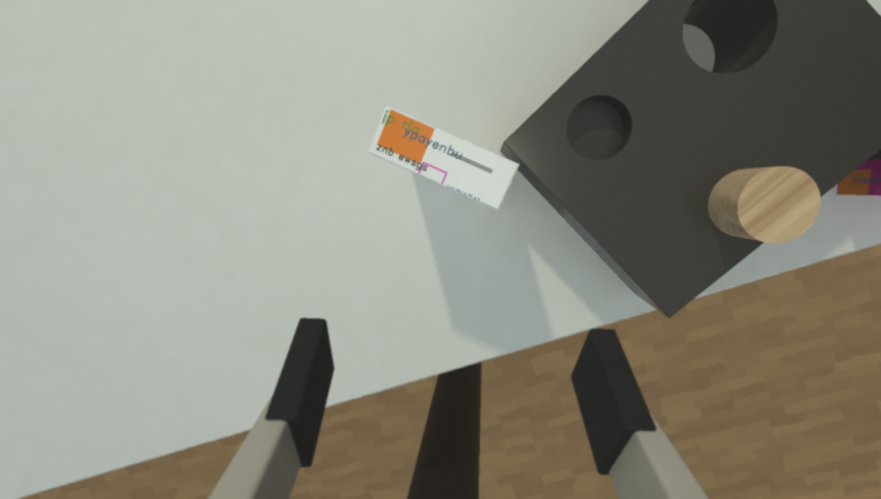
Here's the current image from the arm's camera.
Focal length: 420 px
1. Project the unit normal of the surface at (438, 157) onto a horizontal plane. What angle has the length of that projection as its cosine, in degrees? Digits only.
90
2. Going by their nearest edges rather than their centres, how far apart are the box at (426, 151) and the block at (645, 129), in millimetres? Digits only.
7
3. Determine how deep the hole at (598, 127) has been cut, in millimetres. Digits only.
16
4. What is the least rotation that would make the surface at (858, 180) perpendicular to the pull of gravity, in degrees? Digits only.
90
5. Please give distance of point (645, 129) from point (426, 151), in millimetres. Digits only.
135
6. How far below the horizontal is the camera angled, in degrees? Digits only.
80
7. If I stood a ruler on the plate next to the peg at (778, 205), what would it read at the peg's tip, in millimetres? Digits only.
30
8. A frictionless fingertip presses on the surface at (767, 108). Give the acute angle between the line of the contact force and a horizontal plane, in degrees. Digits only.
90
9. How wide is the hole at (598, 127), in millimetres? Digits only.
38
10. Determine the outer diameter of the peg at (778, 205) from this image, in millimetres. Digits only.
40
